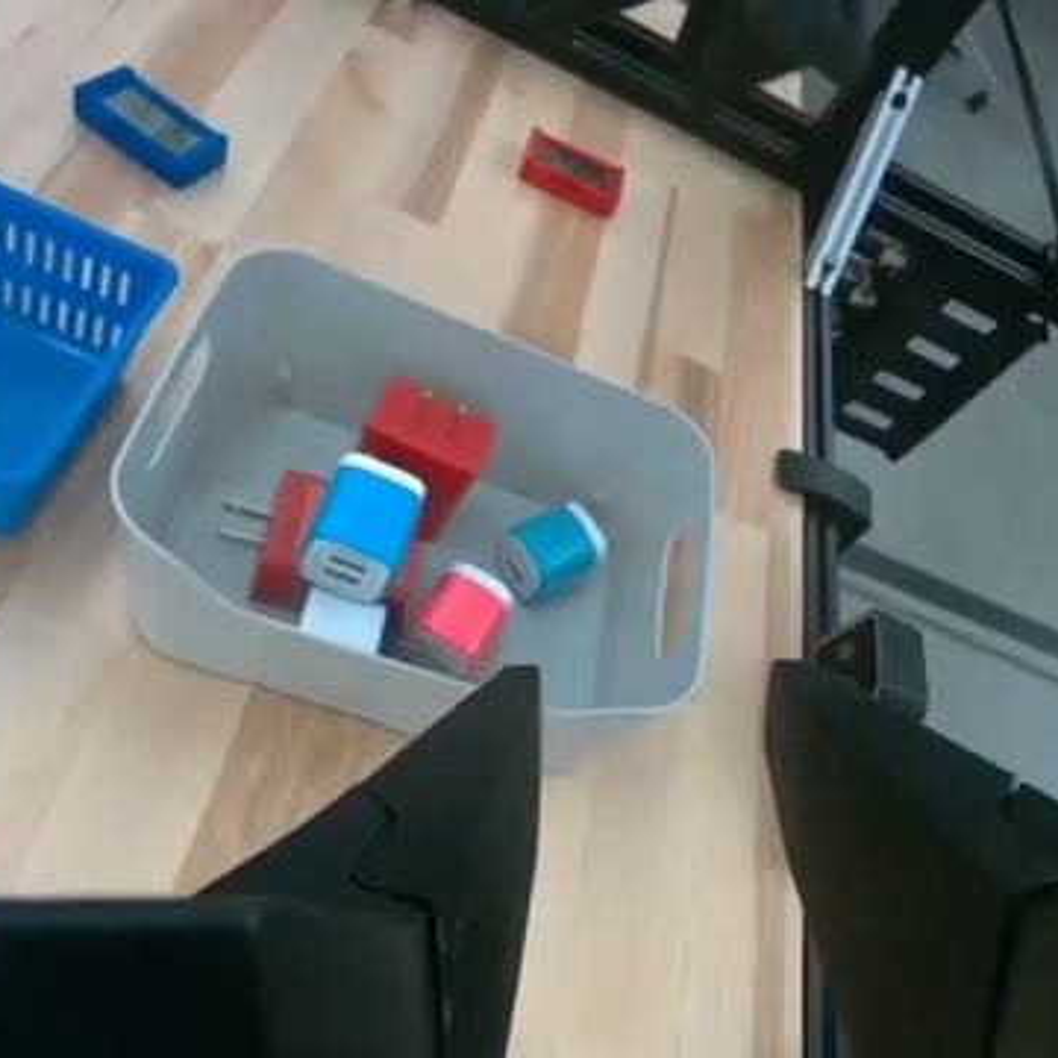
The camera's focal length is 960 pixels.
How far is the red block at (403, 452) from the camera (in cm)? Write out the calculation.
Actual span ≈ 4.6 cm
Endpoints: (362, 432), (472, 487)
Apparent span = √((472 - 362)² + (487 - 432)²) = 123 px
Depth = focal length · actual span / apparent span = 960 · 4.6 / 123 = 35.9 cm
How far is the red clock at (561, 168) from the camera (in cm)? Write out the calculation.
Actual span ≈ 6.1 cm
Endpoints: (526, 153), (619, 195)
Apparent span = √((619 - 526)² + (195 - 153)²) = 102 px
Depth = focal length · actual span / apparent span = 960 · 6.1 / 102 = 57.4 cm
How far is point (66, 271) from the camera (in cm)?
35.8
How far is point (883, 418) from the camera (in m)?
0.850
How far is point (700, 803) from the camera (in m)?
0.392
